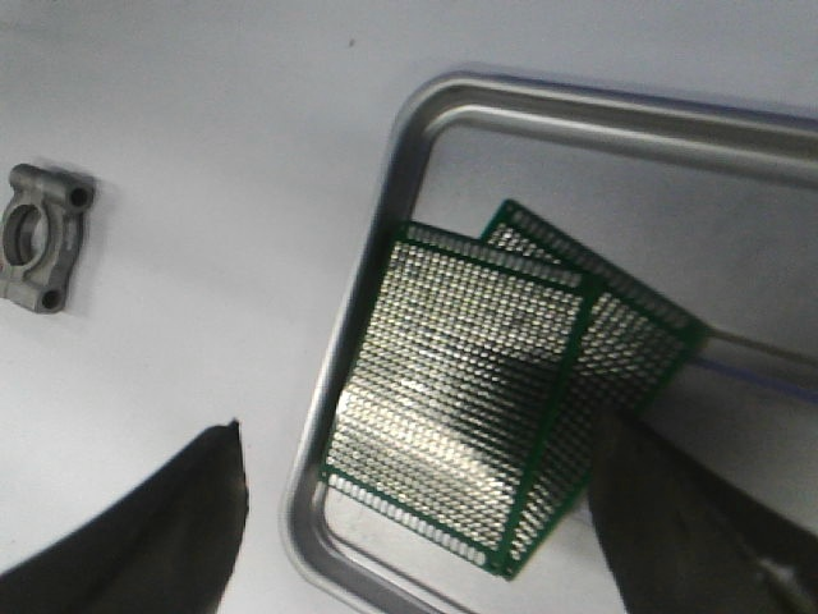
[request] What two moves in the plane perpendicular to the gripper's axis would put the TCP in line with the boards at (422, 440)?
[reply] right 0.1 in / down 1.2 in
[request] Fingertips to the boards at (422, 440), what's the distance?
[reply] 2.4 in
